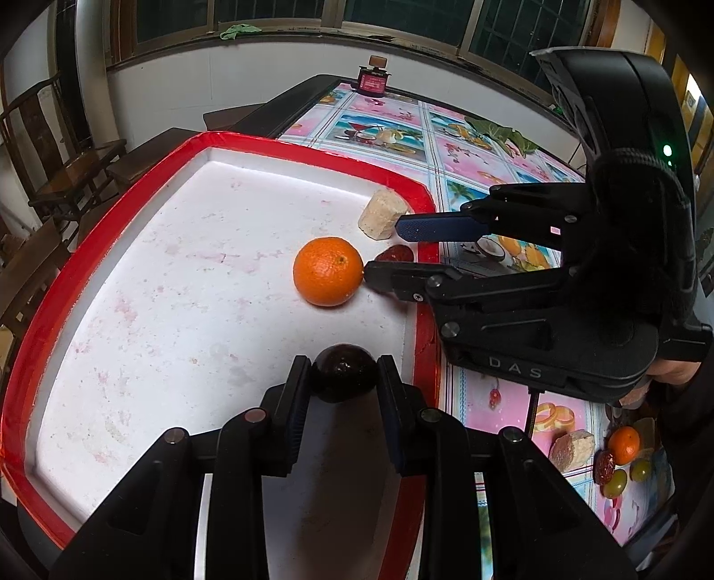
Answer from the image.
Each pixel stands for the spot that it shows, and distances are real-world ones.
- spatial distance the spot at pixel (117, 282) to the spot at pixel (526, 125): 159 cm
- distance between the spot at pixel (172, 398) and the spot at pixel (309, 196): 17 cm
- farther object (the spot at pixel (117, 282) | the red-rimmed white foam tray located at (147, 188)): the red-rimmed white foam tray located at (147, 188)
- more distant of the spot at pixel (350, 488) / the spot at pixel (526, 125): the spot at pixel (526, 125)
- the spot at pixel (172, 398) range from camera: 11 cm
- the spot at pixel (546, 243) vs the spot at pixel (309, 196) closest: the spot at pixel (546, 243)
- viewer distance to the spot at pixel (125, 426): 9 cm
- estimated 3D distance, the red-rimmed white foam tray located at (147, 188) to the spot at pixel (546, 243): 26 cm
